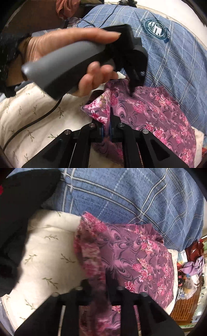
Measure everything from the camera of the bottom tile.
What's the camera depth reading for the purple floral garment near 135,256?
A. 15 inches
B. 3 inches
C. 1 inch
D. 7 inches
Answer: D.
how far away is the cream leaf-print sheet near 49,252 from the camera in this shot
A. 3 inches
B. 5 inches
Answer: B.
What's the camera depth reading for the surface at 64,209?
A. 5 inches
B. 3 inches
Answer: A.
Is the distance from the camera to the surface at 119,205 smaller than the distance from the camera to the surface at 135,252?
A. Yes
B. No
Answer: A.
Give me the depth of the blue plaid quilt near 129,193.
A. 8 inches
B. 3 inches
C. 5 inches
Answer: C.
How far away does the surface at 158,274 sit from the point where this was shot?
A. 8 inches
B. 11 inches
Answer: A.
